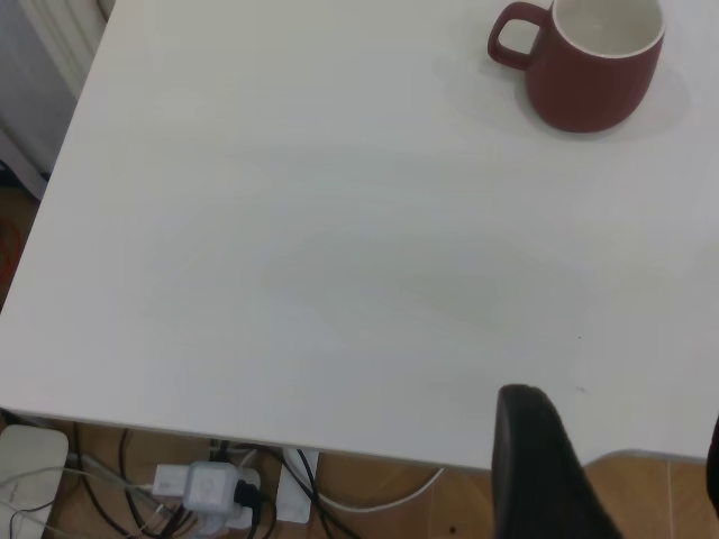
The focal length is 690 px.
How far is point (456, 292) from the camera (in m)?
0.495
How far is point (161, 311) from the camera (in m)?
0.496
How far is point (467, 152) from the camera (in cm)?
54.1
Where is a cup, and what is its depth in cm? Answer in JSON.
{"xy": [590, 64], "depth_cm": 47.8}
